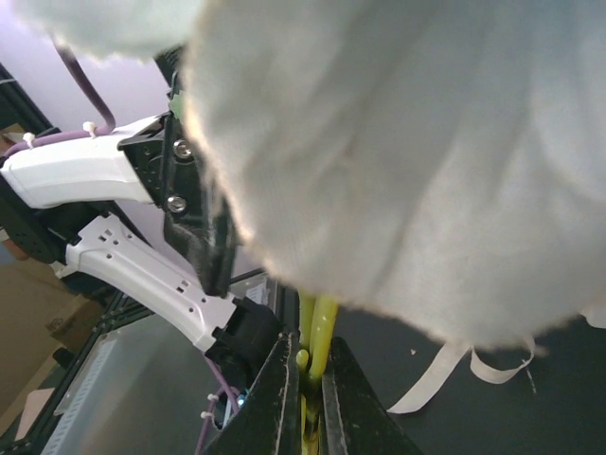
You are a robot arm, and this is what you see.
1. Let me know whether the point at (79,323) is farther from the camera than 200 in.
No.
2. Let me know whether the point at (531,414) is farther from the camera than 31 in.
No.
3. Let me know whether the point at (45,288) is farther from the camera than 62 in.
Yes.
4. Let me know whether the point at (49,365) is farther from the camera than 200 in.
No.
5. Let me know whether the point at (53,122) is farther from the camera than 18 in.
Yes.
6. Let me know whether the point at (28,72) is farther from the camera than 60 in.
No.
